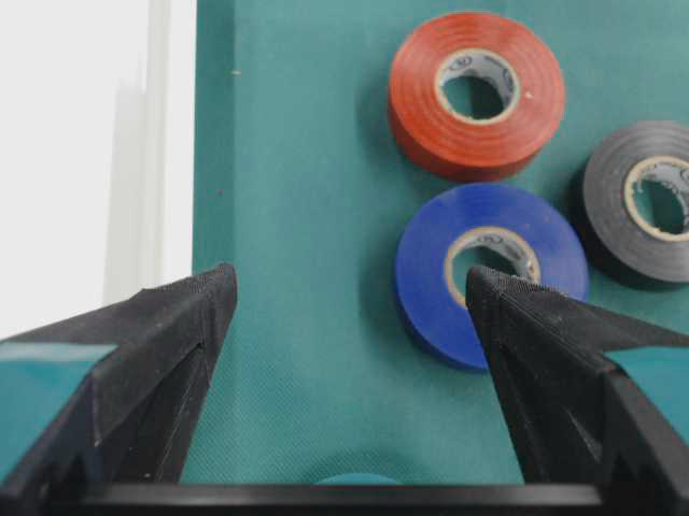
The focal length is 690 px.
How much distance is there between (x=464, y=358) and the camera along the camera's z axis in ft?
0.847

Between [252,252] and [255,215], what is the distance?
0.016m

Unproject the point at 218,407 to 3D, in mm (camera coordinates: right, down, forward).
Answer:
(-44, 60, 266)

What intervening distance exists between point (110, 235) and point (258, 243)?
0.203ft

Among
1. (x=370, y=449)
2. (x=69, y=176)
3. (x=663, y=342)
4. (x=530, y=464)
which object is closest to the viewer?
(x=663, y=342)

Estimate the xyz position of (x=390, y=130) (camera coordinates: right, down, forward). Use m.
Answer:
(0.026, -0.055, 0.305)

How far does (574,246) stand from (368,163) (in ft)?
0.303

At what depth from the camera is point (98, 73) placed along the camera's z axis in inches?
12.13

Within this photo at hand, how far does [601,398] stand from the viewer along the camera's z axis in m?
0.090

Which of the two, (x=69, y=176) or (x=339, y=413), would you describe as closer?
(x=339, y=413)

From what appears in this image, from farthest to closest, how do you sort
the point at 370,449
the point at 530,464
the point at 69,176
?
the point at 69,176 > the point at 370,449 > the point at 530,464

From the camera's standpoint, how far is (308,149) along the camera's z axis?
0.301 metres

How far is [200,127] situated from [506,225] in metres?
0.138

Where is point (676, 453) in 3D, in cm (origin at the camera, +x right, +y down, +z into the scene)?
(3.9, 2.3, 7.7)

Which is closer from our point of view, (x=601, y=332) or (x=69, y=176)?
(x=601, y=332)

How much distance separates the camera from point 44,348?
101mm

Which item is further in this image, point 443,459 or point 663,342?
point 443,459

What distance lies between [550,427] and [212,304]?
0.073m

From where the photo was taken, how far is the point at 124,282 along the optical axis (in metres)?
0.280

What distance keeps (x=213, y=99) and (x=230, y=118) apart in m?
0.012

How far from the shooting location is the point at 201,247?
28.5 cm

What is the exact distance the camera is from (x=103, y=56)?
0.311m

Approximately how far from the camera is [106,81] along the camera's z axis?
30.7 centimetres
